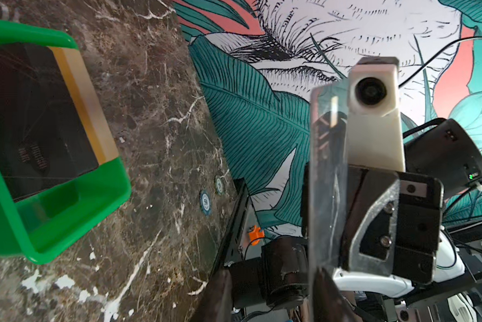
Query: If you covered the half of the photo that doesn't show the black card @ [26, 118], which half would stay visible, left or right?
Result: Left
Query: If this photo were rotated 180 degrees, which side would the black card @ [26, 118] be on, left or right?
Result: Right
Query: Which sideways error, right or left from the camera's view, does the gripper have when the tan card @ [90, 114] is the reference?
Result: Right
